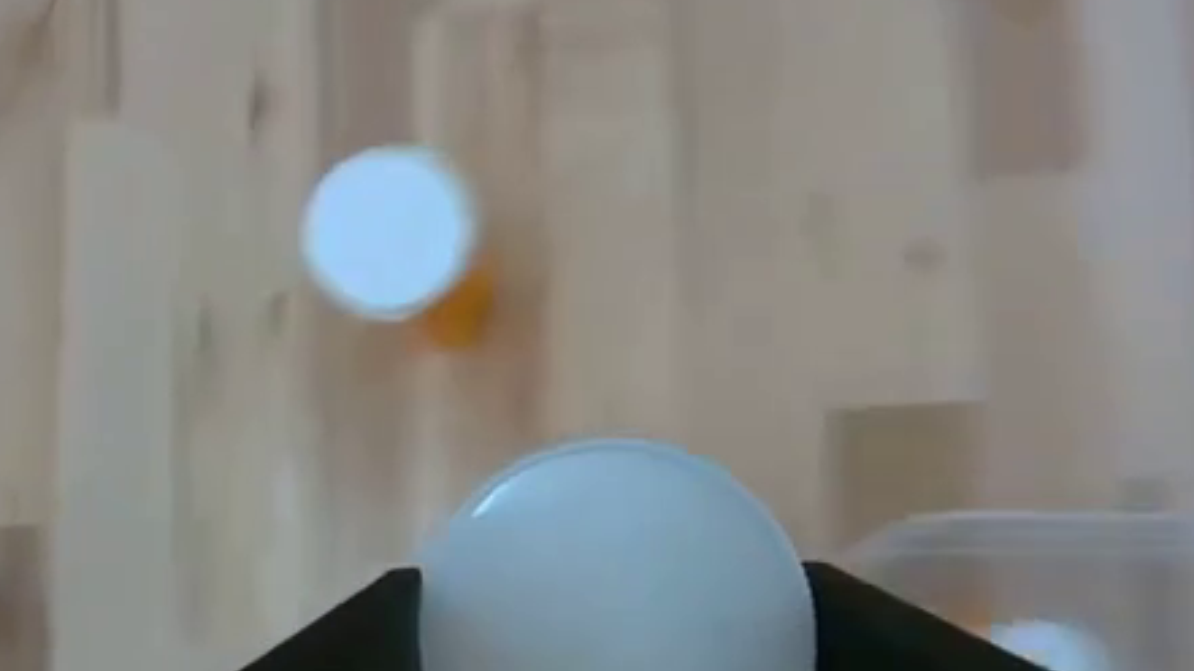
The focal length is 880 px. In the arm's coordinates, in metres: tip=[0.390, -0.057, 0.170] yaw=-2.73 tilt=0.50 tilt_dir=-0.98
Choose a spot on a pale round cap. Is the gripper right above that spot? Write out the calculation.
Pale round cap: pixel (618, 610)
Spot straight below the gripper: (603, 605)
Gap right in the picture ≈ 0.002 m
Gap up in the picture ≈ -0.001 m
Picture right, in the arm's axes = (cos(yaw), sin(yaw)) = (cos(-2.73), sin(-2.73)) = (-0.916, -0.400)
Picture up, in the arm's axes = (-sin(yaw), cos(yaw)) = (0.400, -0.916)
Move = gap right × picture right + gap up × picture up = 0.002 × (-0.916, -0.400) + (-0.001) × (0.400, -0.916) = (-0.002, 0.000) m
Goal = tip + move = (0.390, -0.057) + (-0.002, 0.000) = (0.388, -0.057) m
Distance to move = √((-0.002)² + 0.000²) = 0.002 m
Lined up (within 0.02 m)? 0.002 < 0.02, so yes
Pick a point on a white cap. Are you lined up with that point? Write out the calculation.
White cap: pixel (391, 215)
Spot straight below the gripper: (603, 605)
Gap right in the picture ≈ -0.056 m
Gap up in the picture ≈ 0.100 m
Picture right, in the arm's axes = (cos(yaw), sin(yaw)) = (cos(-2.73), sin(-2.73)) = (-0.916, -0.400)
Picture up, in the arm's axes = (-sin(yaw), cos(yaw)) = (0.400, -0.916)
Move = gap right × picture right + gap up × picture up = -0.056 × (-0.916, -0.400) + 0.100 × (0.400, -0.916) = (0.091, -0.069) m
Goal = tip + move = (0.390, -0.057) + (0.091, -0.069) = (0.481, -0.126) m
Distance to move = √(0.091² + (-0.069)²) = 0.114 m
Lined up (within 0.02 m)? 0.114 ≥ 0.02, so no
